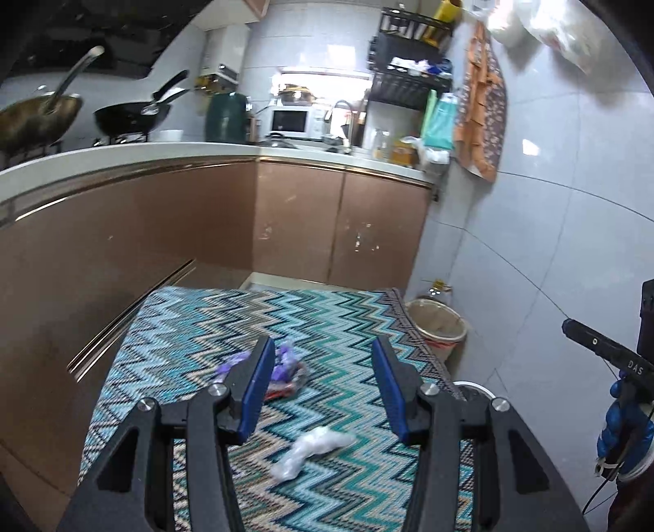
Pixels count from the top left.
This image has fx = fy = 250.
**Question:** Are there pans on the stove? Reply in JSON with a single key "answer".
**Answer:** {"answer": "yes"}

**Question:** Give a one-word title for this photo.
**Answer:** Kitchen

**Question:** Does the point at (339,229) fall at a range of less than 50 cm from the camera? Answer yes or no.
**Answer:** No

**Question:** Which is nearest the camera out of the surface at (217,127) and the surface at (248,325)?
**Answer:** The surface at (248,325)

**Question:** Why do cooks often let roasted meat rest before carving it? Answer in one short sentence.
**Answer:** Resting helps the meat keep more of its juices when it is cut.

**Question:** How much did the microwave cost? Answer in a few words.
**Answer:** Can't tell from the photo.

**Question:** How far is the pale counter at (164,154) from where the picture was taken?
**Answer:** 48.8 cm

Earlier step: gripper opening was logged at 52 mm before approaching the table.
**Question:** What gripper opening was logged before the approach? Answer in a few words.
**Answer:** 52 mm

